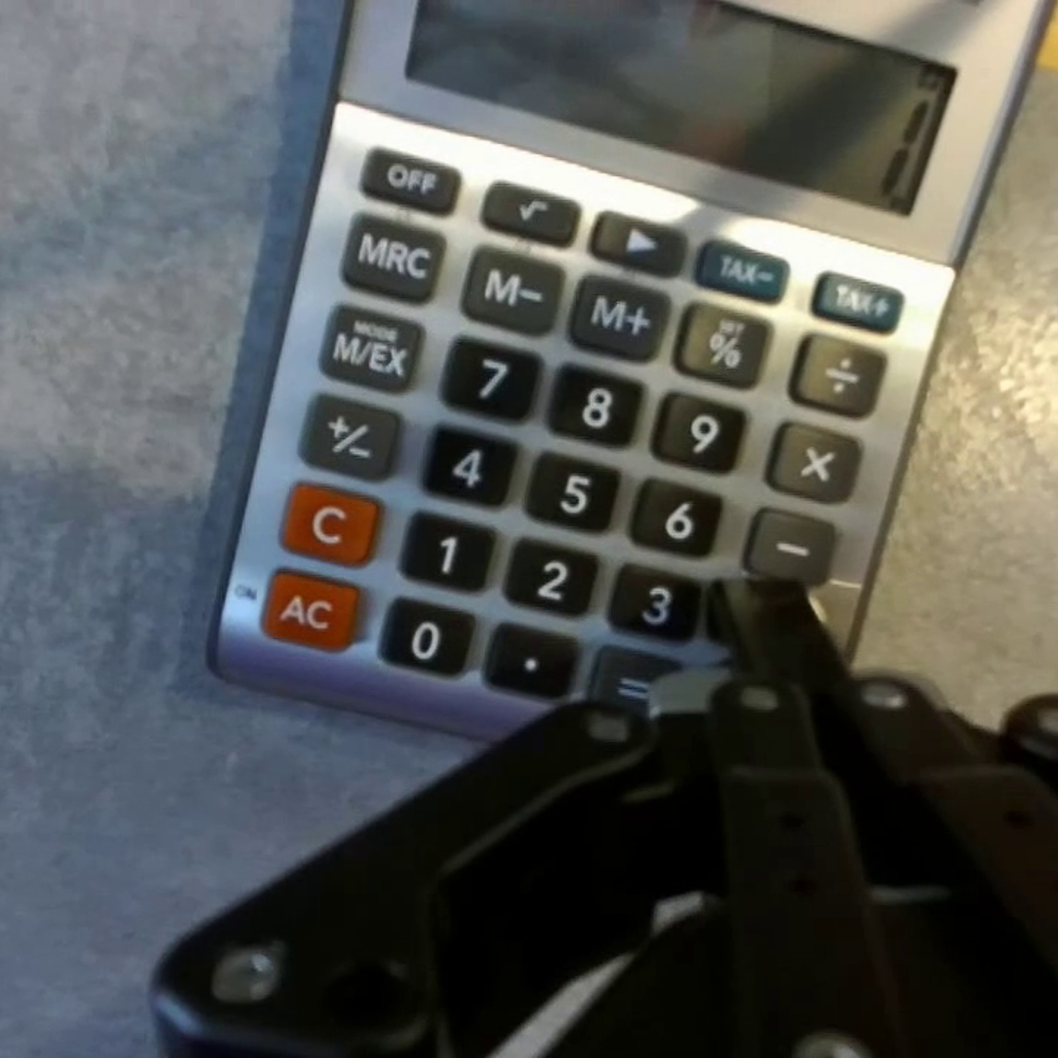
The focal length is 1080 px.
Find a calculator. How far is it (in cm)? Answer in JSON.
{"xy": [650, 188], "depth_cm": 16.9}
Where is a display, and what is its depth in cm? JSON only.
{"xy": [807, 108], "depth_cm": 16.8}
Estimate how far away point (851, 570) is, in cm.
17.7
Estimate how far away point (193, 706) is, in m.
0.184
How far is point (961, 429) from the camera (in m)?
0.191
